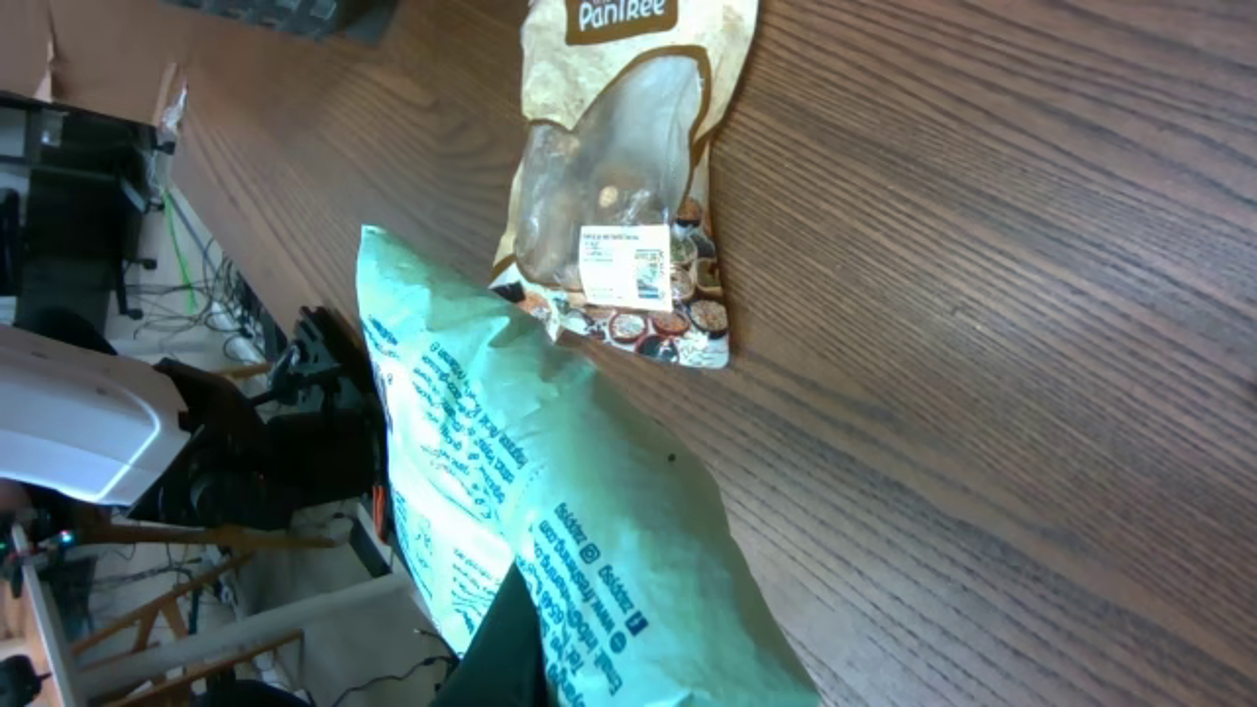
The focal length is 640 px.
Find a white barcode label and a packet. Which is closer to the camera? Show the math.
White barcode label: pixel (625, 252), depth ≈ 29.8 cm
Packet: pixel (543, 480), depth ≈ 9.0 cm
Depths: 9.0 < 29.8
Closer: packet
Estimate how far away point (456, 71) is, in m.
0.433
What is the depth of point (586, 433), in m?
0.094
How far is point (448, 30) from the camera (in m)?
0.437
